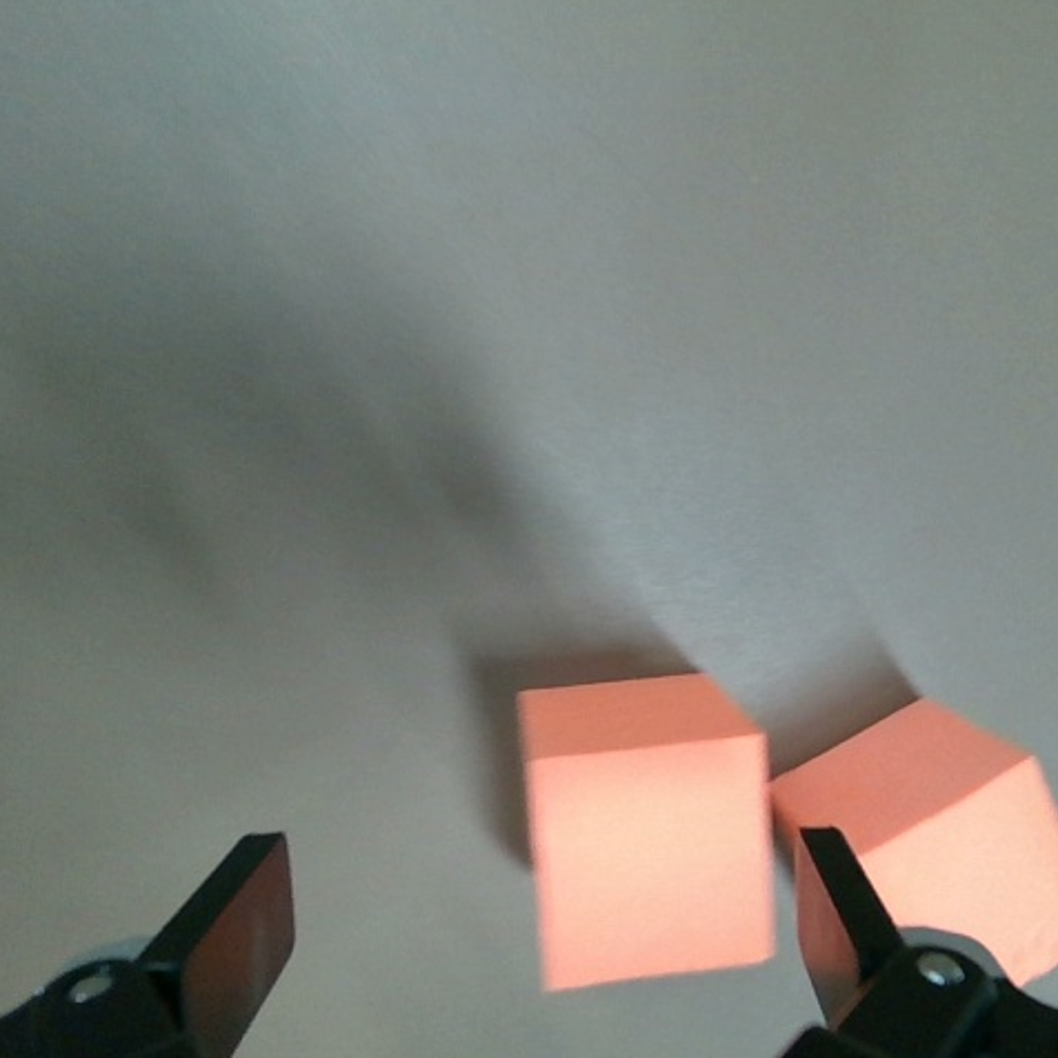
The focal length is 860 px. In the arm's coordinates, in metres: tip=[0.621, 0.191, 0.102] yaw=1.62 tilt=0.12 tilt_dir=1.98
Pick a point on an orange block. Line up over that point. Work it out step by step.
Orange block: at (645, 770)
Going straight down, the gripper lands at: (531, 735)
Error right in the picture ~ 0.029 m
Error up in the picture ~ -0.006 m
Picture right, in the arm's axes = (cos(yaw), sin(yaw)) = (cos(1.62), sin(1.62)) = (-0.049, 0.999)
Picture up, in the arm's axes = (-sin(yaw), cos(yaw)) = (-0.999, -0.049)
Move = error right * picture right + error up * picture up = 0.029 * (-0.049, 0.999) + (-0.006) * (-0.999, -0.049) = (0.005, 0.029) m
Target = tip + move = (0.621, 0.191) + (0.005, 0.029) = (0.626, 0.220) m
Length of the move = sqrt(0.005**2 + 0.029**2) = 0.029 m
Lined up before the move (within 0.02 m)? 0.029 >= 0.02, so no
